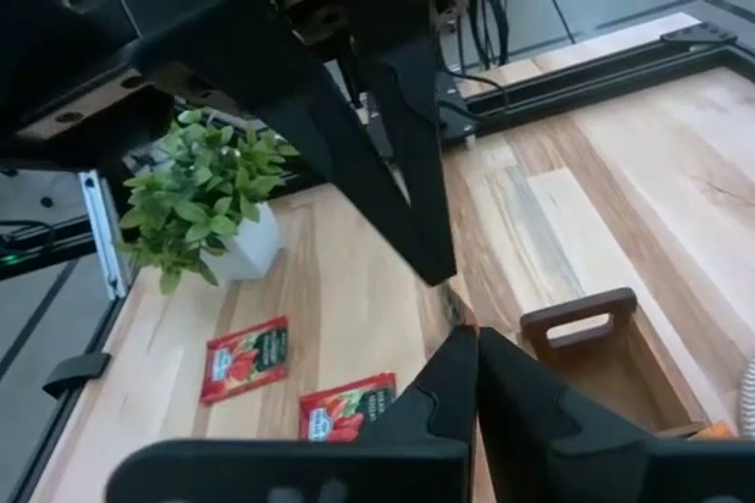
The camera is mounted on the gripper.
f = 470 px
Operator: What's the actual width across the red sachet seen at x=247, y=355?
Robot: 7.4 cm.
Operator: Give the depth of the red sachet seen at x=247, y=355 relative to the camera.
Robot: 40.0 cm.
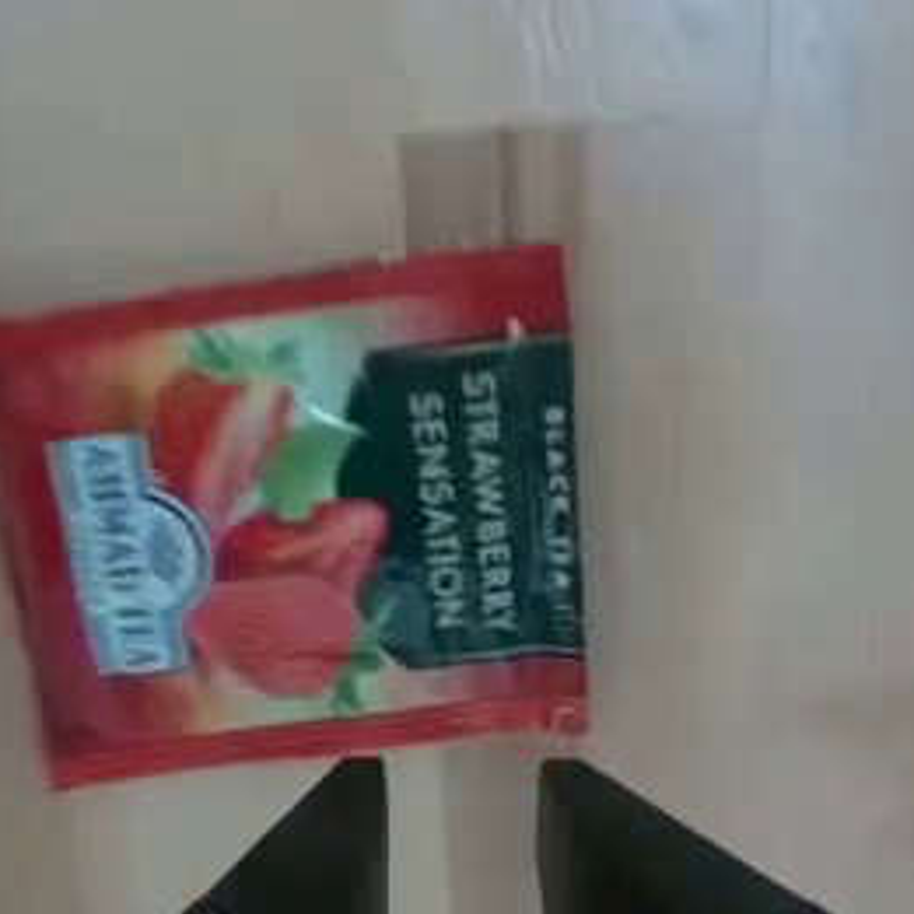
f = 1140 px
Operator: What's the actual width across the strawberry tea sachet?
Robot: 7.5 cm.
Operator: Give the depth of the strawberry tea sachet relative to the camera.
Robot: 14.7 cm.
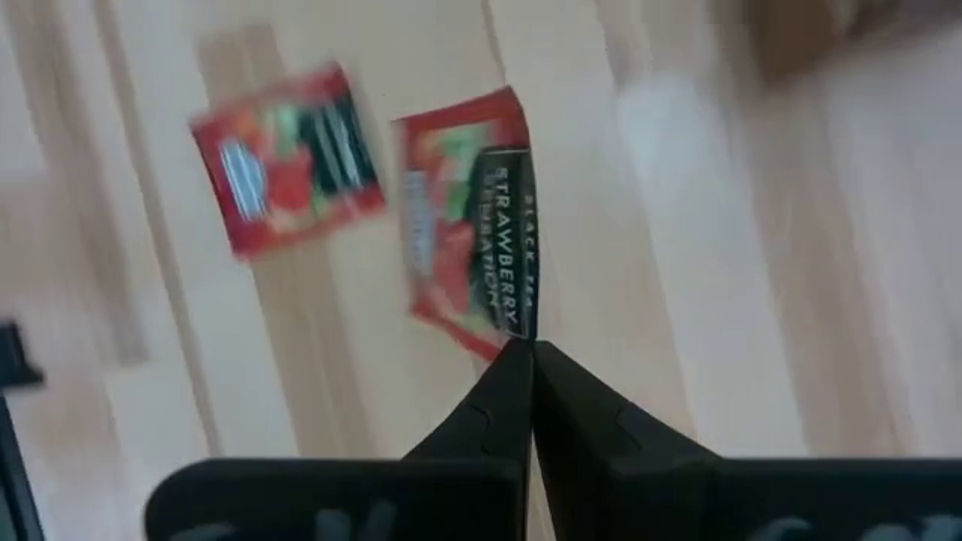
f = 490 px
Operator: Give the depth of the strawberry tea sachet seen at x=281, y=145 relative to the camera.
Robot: 21.7 cm.
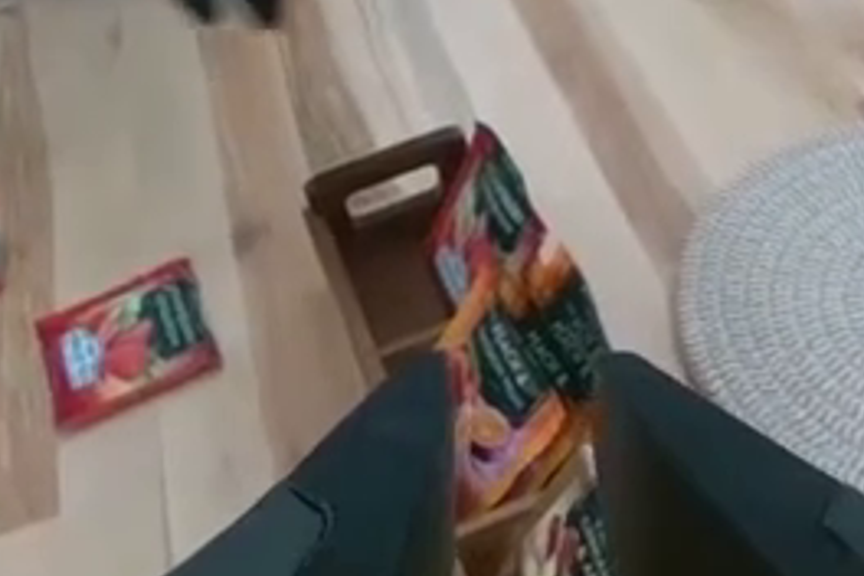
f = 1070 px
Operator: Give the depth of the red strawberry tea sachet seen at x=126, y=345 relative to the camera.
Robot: 46.9 cm.
